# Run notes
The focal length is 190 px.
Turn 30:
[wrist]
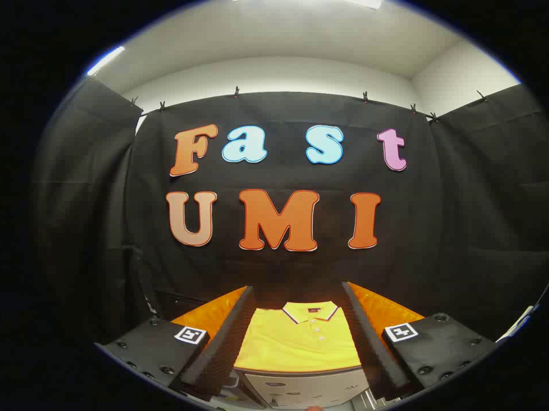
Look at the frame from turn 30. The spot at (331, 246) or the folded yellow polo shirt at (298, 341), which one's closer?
the folded yellow polo shirt at (298, 341)
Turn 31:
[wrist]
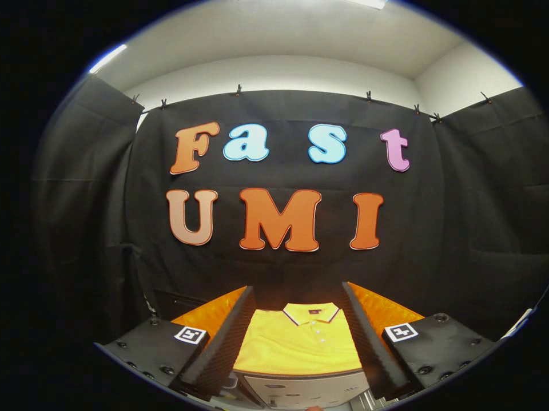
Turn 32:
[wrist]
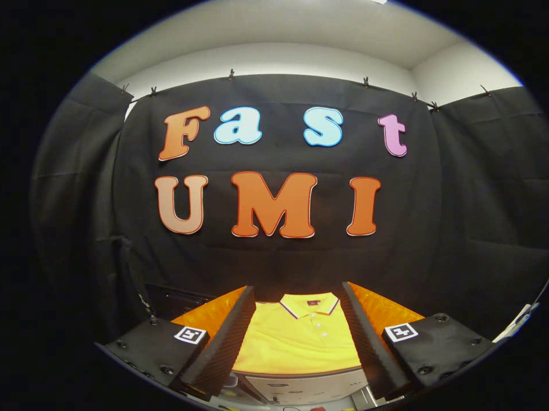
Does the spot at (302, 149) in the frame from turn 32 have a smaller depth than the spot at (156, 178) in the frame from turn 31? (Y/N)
Y
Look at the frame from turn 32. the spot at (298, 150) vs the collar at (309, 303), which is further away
the spot at (298, 150)
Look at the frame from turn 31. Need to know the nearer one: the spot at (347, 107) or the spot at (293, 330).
the spot at (293, 330)
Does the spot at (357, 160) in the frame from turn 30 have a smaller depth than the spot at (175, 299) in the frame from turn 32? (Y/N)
N
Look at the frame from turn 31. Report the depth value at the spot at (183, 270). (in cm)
90.1 cm
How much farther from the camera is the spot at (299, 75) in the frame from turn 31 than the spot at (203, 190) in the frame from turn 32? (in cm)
18.0 cm
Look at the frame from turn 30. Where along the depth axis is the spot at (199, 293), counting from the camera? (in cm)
88.7 cm
